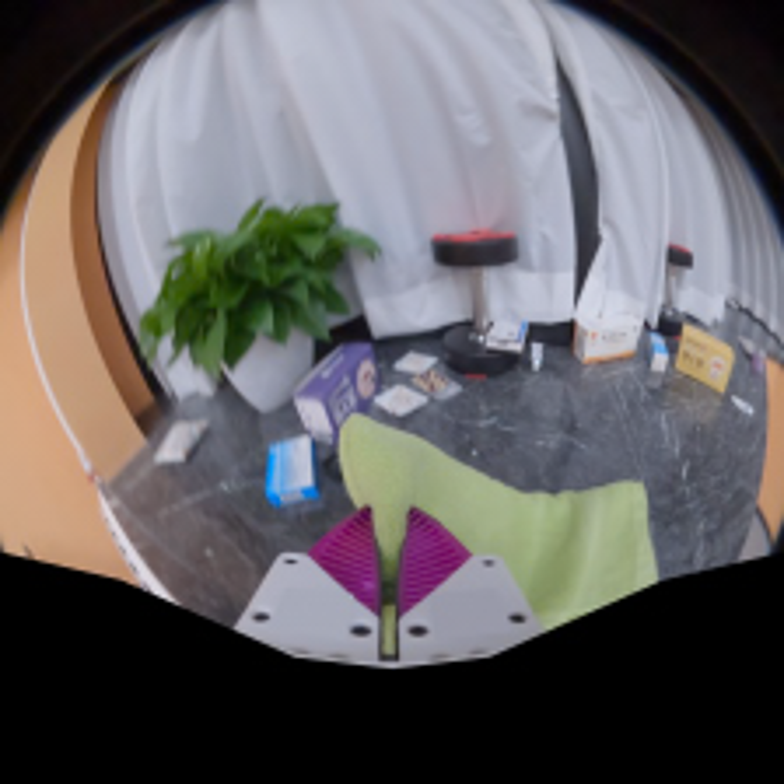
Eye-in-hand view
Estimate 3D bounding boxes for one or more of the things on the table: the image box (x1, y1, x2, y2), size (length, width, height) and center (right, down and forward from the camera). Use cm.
1. blue box: [266, 434, 322, 508], [10.4, 7.9, 2.5], [-14.4, 12.0, 43.1] cm

